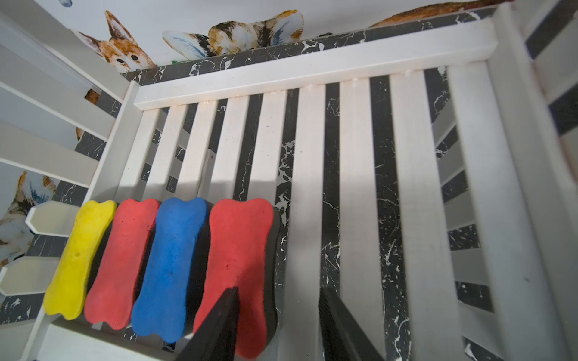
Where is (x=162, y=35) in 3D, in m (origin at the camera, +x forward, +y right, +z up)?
(0.437, -0.254, 0.297)

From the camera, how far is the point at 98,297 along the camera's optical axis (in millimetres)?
120

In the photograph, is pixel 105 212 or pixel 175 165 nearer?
pixel 105 212

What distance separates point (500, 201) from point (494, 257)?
0.025 meters

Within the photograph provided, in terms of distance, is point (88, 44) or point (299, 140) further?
point (88, 44)

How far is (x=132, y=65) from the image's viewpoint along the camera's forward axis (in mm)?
521

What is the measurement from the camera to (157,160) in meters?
0.171

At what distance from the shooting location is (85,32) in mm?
454

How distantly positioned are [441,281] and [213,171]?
146mm

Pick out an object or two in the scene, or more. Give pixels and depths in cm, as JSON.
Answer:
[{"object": "end red eraser", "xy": [241, 250], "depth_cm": 10.1}]

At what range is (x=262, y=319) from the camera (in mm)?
88

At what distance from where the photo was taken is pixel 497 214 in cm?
9.5

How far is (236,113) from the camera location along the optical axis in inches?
6.48

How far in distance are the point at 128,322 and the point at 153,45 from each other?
545mm

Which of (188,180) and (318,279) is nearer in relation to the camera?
(318,279)

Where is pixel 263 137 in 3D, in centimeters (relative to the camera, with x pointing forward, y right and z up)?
(15.0, -1.3, 3.1)

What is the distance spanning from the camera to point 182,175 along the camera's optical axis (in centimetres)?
15.9

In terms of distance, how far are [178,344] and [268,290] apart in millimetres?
61
